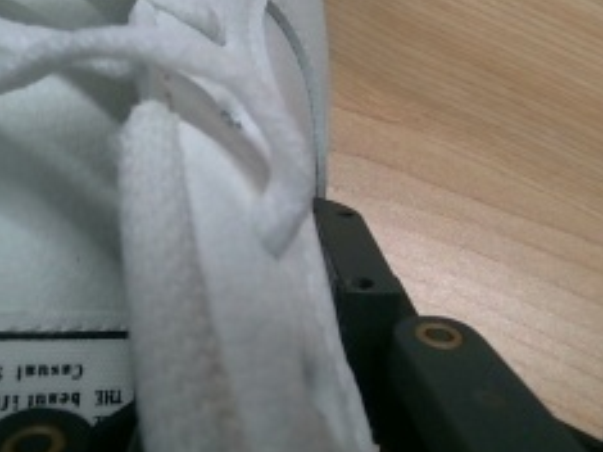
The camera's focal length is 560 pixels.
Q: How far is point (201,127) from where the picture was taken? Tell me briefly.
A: The range from the camera to point (201,127) is 7.7 centimeters.
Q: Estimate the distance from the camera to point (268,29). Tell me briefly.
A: The camera depth at point (268,29) is 10.9 centimeters.
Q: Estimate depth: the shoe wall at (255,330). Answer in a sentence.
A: The estimated depth of the shoe wall at (255,330) from the camera is 6.2 centimeters.
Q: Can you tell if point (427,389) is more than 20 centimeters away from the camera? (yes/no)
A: No
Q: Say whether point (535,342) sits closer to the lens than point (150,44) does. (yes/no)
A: No
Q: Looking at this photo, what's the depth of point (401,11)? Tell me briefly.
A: Point (401,11) has a depth from the camera of 17.9 centimeters.
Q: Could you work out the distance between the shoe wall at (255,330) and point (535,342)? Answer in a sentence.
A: Measured point to point, the shoe wall at (255,330) and point (535,342) are 12.0 centimeters apart.
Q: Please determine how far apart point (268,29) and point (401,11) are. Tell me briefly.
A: The 3D distance between point (268,29) and point (401,11) comes to 8.5 centimeters.
